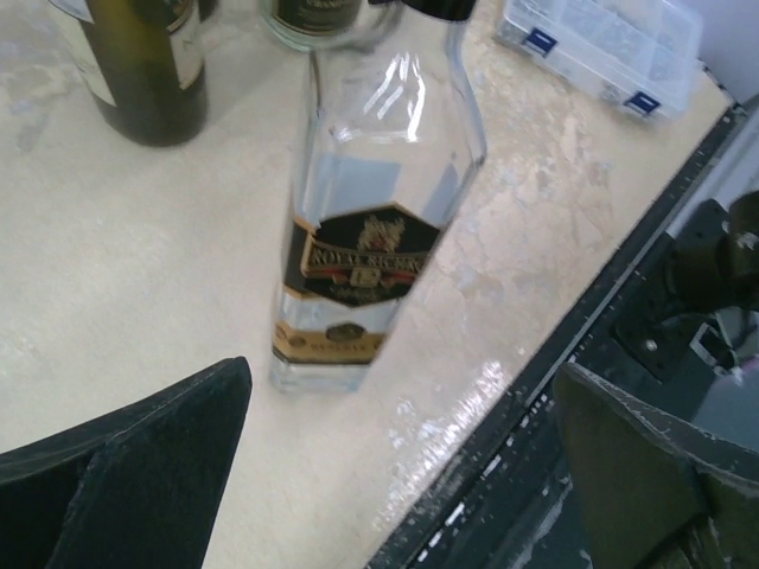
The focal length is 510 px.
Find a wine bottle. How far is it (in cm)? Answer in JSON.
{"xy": [387, 132], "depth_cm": 17.2}
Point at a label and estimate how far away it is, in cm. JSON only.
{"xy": [362, 255], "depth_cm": 21.3}
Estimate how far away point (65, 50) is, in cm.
36.5
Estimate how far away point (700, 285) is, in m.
0.443
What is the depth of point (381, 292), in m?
0.236
